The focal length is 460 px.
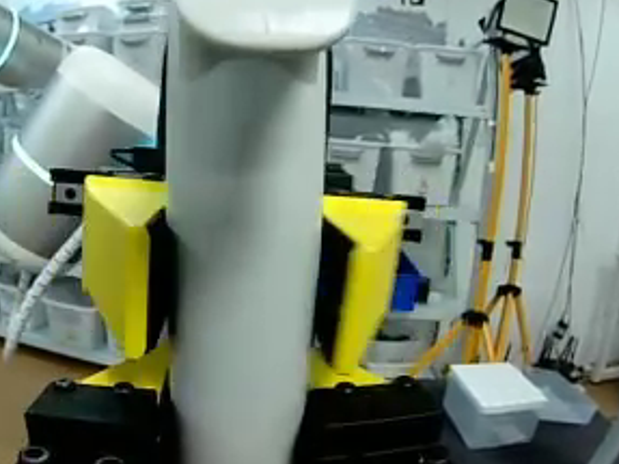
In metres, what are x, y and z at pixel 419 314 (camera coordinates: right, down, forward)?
(0.457, 0.340, 1.823)

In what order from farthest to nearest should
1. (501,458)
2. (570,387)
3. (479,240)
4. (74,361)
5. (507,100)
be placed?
1. (74,361)
2. (479,240)
3. (507,100)
4. (570,387)
5. (501,458)

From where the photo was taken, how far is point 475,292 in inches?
69.44

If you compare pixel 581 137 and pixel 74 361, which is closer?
pixel 74 361

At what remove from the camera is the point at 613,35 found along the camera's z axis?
2.21 m

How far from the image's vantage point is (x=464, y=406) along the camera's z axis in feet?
1.80

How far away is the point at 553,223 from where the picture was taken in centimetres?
233.7

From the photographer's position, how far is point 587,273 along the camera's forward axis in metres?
2.40

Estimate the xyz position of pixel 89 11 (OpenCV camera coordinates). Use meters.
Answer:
(-0.979, -0.990, 1.710)

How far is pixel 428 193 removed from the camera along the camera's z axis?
1752 mm

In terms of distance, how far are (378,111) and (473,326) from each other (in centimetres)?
106.8

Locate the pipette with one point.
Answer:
(234, 324)

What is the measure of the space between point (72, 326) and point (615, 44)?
11.337ft

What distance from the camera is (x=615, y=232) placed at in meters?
2.37

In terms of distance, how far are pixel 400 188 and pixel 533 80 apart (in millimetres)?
804

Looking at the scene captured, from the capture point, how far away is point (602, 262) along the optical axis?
7.846ft

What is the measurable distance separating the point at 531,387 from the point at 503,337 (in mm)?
1572

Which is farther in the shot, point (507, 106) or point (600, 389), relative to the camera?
point (600, 389)
